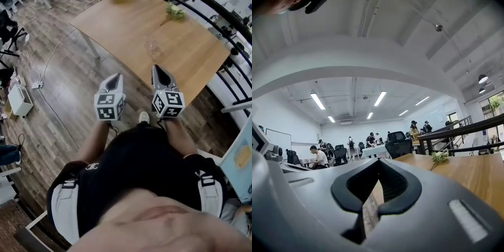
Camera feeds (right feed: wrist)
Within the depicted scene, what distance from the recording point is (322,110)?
4.098 meters

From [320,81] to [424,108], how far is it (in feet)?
21.341

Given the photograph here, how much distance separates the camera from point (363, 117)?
6.012 m

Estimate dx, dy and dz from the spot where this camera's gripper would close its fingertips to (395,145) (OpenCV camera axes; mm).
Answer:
(330, 309, 1210)

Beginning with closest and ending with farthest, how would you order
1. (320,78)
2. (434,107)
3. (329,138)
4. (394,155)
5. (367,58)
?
(320,78) < (367,58) < (394,155) < (434,107) < (329,138)

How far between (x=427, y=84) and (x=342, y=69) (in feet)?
6.389

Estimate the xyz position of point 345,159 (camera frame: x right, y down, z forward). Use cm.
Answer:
(-126.3, 128.4, 262.8)

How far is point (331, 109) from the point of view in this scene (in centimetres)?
428.9

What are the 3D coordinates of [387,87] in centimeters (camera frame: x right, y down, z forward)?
(53.5, -208.1, 369.3)

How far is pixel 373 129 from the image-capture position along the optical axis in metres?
6.087

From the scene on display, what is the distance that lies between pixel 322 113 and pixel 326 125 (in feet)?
4.527

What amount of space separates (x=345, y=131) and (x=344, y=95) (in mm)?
3252

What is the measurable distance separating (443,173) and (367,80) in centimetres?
360.3

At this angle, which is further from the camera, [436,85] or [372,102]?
[372,102]

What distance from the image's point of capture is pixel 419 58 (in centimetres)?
182.2

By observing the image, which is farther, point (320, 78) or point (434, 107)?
point (434, 107)

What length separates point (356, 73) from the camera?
1.021 m

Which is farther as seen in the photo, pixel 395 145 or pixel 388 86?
pixel 388 86

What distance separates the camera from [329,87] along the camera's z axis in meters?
2.581

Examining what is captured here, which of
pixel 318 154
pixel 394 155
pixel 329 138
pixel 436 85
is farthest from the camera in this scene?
pixel 329 138

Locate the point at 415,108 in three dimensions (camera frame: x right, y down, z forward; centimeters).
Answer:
(313.0, -148.7, 566.3)

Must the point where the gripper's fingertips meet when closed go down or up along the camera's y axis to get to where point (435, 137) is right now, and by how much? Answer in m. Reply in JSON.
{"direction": "down", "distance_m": 0.108}

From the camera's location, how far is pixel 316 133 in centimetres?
481.8

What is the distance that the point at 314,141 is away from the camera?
4.398 meters

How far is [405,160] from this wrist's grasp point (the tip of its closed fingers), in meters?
0.993

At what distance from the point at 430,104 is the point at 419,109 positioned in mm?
895

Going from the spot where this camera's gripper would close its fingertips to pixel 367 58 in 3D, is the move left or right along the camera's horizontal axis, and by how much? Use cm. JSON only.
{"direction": "left", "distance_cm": 19.4}
